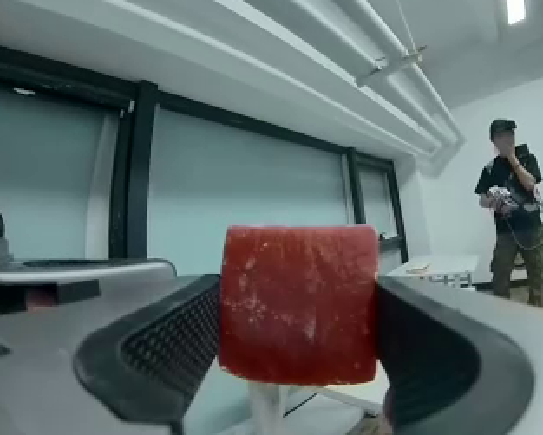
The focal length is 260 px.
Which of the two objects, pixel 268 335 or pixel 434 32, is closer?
pixel 268 335

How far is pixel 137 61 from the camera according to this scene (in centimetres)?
84.3

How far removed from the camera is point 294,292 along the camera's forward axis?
0.334ft

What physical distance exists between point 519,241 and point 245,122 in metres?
2.146

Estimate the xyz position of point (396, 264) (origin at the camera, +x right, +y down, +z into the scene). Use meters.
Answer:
(1.322, 0.546, 2.718)

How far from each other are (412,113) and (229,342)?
2.364 m

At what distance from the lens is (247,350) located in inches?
3.99

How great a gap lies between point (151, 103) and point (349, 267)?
1.160 meters

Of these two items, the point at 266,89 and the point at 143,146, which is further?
the point at 266,89

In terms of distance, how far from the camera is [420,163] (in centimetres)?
277.3

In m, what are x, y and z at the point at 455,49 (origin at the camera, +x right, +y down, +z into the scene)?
(2.598, -2.230, 2.670)

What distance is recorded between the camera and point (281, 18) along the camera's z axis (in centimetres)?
87.9

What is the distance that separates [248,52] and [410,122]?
1929mm

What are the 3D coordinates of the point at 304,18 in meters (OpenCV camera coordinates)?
(0.131, -0.826, 0.890)

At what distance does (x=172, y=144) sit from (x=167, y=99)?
21.1 cm

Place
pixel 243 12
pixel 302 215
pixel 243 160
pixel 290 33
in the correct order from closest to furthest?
pixel 243 12
pixel 290 33
pixel 243 160
pixel 302 215

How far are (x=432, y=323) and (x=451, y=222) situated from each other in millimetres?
3901

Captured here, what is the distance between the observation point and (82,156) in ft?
3.057

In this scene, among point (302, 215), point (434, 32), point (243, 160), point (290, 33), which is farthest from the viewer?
point (434, 32)

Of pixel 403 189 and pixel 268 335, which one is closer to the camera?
pixel 268 335

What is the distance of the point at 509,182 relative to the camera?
1.546 metres

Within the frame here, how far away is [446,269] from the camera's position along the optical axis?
5.156 ft

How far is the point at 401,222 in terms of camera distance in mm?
2731
